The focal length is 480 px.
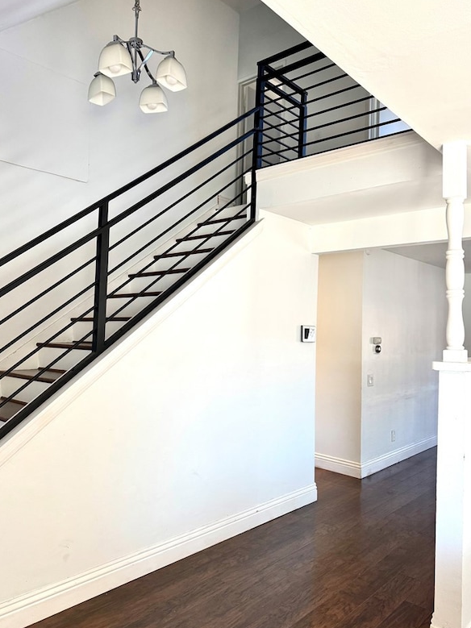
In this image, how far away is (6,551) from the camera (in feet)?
7.73

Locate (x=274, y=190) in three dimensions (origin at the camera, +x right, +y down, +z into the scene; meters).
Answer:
(0.32, -1.00, 3.92)

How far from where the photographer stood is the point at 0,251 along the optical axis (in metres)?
3.64

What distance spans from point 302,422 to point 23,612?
2601 millimetres

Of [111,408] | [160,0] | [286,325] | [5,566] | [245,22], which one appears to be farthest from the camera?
[245,22]

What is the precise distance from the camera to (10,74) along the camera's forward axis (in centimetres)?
370

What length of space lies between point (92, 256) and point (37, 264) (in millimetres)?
519

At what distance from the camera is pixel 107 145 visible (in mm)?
4454

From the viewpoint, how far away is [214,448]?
11.4 ft

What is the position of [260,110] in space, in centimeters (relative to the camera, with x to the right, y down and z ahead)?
(21, -178, 420)

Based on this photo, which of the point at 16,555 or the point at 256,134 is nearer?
the point at 16,555

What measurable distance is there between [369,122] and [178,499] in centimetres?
536

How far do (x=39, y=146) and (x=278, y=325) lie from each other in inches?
96.2

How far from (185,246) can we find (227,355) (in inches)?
55.8

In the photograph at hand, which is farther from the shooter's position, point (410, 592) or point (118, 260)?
point (118, 260)

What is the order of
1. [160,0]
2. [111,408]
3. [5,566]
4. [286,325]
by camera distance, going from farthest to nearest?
1. [160,0]
2. [286,325]
3. [111,408]
4. [5,566]

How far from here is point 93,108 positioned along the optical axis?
14.2ft

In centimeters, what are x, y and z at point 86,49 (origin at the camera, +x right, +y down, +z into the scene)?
(-132, -234, 424)

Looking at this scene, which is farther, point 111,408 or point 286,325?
point 286,325

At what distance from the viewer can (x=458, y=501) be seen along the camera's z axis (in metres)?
2.46

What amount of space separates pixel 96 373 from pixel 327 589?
6.15ft

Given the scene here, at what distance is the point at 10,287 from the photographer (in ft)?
7.91

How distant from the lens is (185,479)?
325 cm
